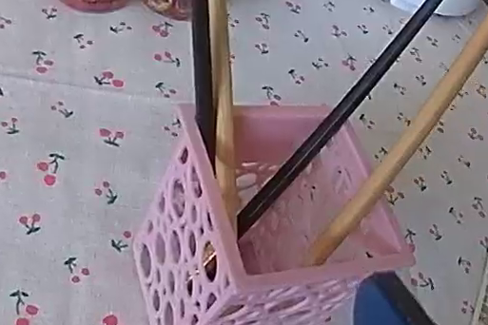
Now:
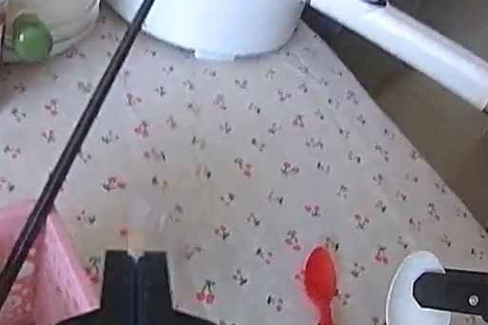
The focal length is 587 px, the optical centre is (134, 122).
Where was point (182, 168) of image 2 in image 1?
[385, 111]
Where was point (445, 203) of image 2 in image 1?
out of view
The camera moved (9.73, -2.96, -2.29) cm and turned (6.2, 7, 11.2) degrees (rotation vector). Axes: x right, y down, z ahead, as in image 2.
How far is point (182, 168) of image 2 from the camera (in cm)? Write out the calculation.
Same point in image 1: (385, 111)
Lens distortion: too large to triangulate
Estimated depth ~ 44.5 cm
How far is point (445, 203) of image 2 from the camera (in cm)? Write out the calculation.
Same point in image 1: out of view, so can't triangulate
Estimated depth ~ 46.8 cm
